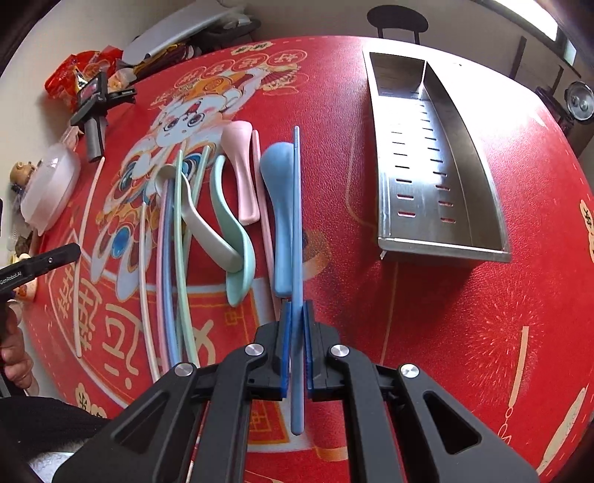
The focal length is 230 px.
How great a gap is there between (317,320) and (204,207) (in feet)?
0.47

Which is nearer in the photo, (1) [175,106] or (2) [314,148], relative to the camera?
(2) [314,148]

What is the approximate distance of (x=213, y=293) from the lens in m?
0.17

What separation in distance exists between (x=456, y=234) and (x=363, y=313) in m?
0.10

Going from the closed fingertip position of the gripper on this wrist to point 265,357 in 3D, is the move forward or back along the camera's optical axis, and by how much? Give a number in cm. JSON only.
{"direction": "back", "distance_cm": 5.0}

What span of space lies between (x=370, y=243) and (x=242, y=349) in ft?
0.39

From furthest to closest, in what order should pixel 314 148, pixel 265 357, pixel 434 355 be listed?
pixel 314 148 > pixel 434 355 > pixel 265 357

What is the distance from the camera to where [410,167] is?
0.584 feet

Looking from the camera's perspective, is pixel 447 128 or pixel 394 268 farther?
pixel 447 128

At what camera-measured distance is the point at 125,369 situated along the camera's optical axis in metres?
0.16

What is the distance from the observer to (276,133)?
0.725 ft

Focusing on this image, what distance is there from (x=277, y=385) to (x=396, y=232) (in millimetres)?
136

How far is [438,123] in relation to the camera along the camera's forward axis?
19.3cm

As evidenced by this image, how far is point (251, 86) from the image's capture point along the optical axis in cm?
27.4

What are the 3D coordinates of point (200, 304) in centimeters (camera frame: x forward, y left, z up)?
(16.7, 7.6, -4.5)

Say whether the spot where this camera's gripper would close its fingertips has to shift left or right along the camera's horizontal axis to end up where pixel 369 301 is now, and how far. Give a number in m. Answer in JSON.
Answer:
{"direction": "right", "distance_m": 0.050}

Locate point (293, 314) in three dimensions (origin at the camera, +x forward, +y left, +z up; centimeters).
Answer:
(11.6, 0.1, -3.5)

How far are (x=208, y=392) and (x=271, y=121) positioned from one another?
0.26 meters

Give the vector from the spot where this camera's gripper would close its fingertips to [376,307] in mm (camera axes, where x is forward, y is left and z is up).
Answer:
(16, -54, -4)

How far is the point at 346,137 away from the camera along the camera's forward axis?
20.3cm

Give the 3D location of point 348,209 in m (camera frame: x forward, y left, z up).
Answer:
(0.174, -0.042, 0.029)

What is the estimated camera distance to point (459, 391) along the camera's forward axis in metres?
0.11

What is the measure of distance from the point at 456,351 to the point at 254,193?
0.667ft

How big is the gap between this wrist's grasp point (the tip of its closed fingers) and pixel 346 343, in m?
0.04

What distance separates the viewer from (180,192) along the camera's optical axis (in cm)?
18.8

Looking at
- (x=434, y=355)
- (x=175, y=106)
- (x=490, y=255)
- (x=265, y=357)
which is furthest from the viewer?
(x=175, y=106)
